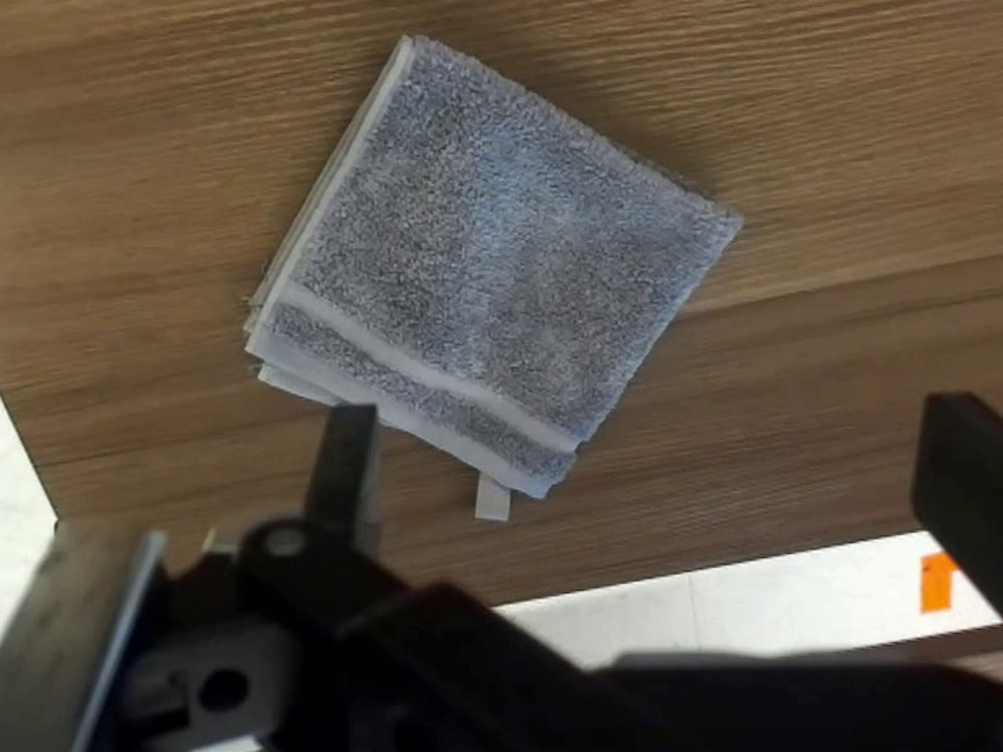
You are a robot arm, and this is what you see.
How wide is the towel from the gripper's point of view? A rough figure will do. Answer in a sentence. The towel is approximately 16 centimetres in width.
please estimate depth for the towel
A rough figure will do. Answer in a sentence. The camera's distance to the towel comes out to 42 centimetres.
